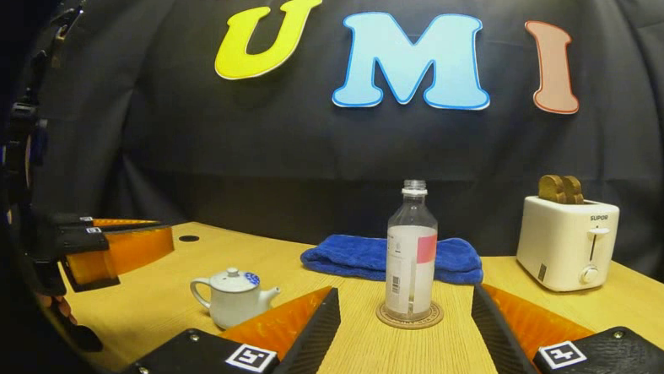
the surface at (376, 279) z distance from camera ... 16.1 inches.
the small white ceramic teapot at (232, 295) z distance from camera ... 9.4 inches.
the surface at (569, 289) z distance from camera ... 9.8 inches.
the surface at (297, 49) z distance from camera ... 23.4 inches.
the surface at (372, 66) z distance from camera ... 21.2 inches.
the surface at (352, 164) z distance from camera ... 22.0 inches.
